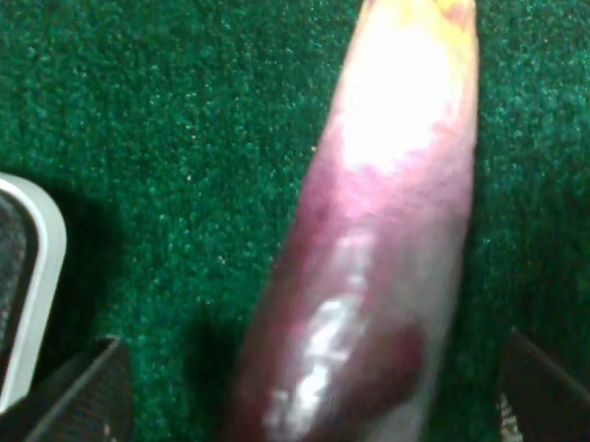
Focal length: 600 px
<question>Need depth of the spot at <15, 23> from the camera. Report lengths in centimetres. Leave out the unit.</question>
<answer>14</answer>
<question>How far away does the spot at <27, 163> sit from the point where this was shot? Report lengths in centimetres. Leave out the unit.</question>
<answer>14</answer>
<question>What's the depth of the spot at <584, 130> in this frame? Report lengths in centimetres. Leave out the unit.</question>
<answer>17</answer>
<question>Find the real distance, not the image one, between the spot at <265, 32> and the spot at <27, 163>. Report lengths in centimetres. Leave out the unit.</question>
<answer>7</answer>
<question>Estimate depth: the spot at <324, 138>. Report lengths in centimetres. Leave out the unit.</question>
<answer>15</answer>
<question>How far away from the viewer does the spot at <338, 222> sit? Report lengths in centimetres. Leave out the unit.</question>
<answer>13</answer>
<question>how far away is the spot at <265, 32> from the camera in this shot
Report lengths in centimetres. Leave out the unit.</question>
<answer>15</answer>
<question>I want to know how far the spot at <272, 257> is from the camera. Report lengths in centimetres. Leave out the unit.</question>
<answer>15</answer>
